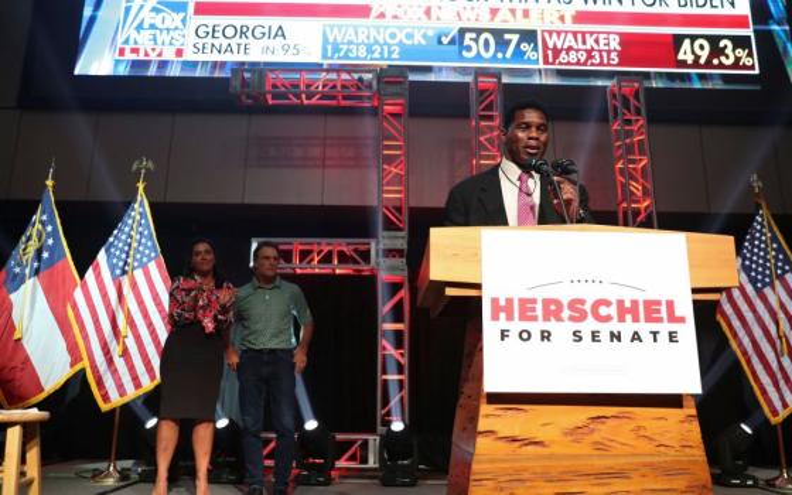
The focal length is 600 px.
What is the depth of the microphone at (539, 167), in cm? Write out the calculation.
Edge pixels: (529, 162), (552, 170)
True size across the view: about 6.6 cm
Size in pixels = sqrt((552 - 529)^2 + (170 - 162)^2) = 24 px
Depth = focal length * true size / size in pixels = 600 * 6.6 / 24 = 165.0 cm
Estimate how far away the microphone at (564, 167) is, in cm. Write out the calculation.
Edge pixels: (551, 167), (577, 166)
True size across the view: about 7.2 cm
Size in pixels = sqrt((577 - 551)^2 + (167 - 166)^2) = 26 px
Depth = focal length * true size / size in pixels = 600 * 7.2 / 26 = 166.2 cm
